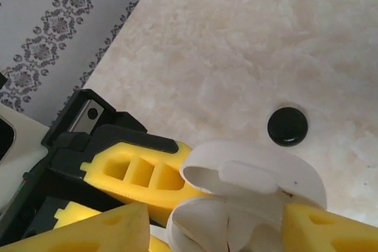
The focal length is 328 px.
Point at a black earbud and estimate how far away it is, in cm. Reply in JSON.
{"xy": [288, 126], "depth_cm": 39.3}
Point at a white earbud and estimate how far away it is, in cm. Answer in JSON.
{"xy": [201, 226], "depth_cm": 9.6}
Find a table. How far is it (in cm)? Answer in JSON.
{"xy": [346, 17], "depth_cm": 43.4}
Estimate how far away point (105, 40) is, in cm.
69.9
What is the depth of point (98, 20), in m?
0.671
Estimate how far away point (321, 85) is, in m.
0.415
